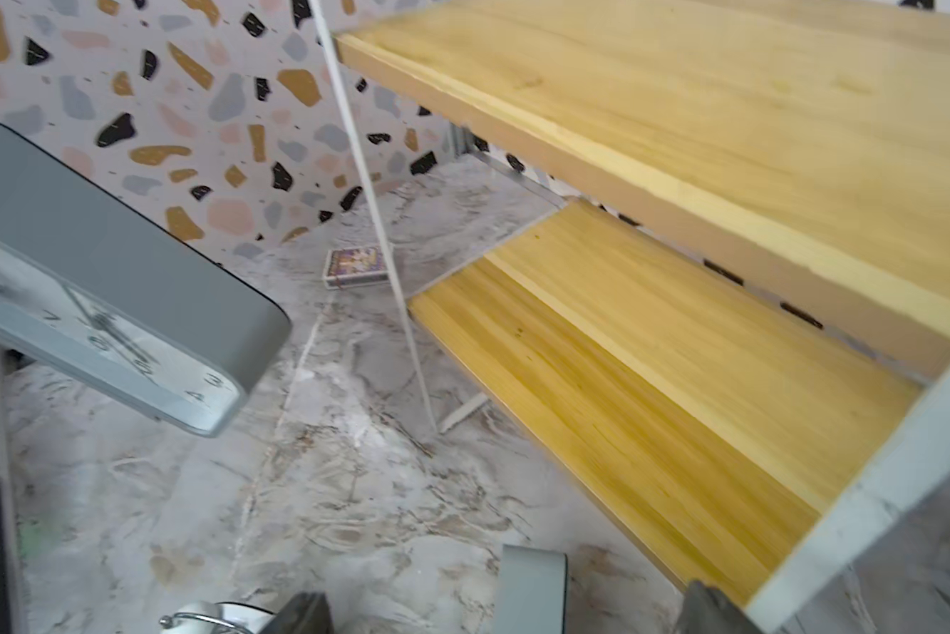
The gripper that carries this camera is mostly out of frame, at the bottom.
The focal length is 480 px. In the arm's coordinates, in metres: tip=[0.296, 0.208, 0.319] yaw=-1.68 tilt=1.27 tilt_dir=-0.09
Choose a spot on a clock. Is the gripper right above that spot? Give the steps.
Clock: pixel (78, 282)
Where the gripper would land: below the picture
Gap right in the picture ~ -0.189 m
Gap up in the picture ~ 0.129 m
Picture right, in the arm's axes = (cos(yaw), sin(yaw)) = (cos(-1.68), sin(-1.68)) = (-0.109, -0.994)
Picture up, in the arm's axes = (-sin(yaw), cos(yaw)) = (0.994, -0.109)
Move = gap right * picture right + gap up * picture up = -0.189 * (-0.109, -0.994) + 0.129 * (0.994, -0.109) = (0.149, 0.174) m
New position = tip + move = (0.296, 0.208) + (0.149, 0.174) = (0.445, 0.382) m
Distance to move = sqrt(0.149**2 + 0.174**2) = 0.229 m
Lined up (within 0.02 m)? 0.229 >= 0.02, so no
